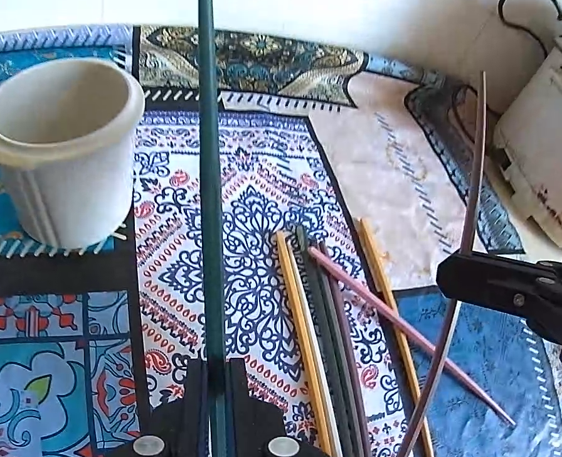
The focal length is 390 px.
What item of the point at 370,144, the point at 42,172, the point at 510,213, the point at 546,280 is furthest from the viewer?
the point at 510,213

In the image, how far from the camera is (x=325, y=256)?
27.4 cm

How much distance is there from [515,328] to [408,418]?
17.5 centimetres

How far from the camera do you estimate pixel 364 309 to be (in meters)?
0.277

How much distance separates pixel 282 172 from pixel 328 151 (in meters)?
0.064

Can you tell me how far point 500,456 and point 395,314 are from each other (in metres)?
0.161

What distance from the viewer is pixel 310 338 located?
0.243 m

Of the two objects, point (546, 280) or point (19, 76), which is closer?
point (546, 280)

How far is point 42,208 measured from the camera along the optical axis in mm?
184

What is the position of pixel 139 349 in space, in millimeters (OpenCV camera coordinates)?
(-82, 71, 207)

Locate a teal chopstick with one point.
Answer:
[209,171]

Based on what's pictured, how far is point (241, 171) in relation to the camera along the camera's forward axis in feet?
1.021

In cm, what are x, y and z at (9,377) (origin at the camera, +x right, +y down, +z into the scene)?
(-15.3, 8.3, 16.7)

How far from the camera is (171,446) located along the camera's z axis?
0.241ft

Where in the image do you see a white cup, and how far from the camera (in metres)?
(64, 151), 0.156 metres

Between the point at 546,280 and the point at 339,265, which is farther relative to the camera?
the point at 339,265

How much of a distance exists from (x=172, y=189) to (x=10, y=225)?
4.84 inches

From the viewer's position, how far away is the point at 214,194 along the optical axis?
0.465 ft

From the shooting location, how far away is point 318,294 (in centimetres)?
26.4
